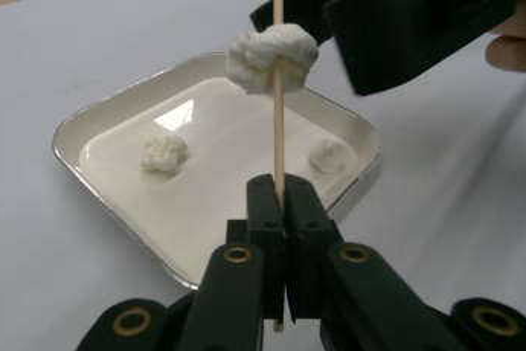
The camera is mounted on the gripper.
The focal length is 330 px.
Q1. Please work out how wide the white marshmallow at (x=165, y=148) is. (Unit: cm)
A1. Around 2.2cm

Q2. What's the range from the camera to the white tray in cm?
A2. Around 17.7cm

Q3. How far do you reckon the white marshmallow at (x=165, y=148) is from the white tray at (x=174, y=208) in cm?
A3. Around 3.5cm

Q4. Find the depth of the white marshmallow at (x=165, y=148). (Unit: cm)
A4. Around 18.7cm

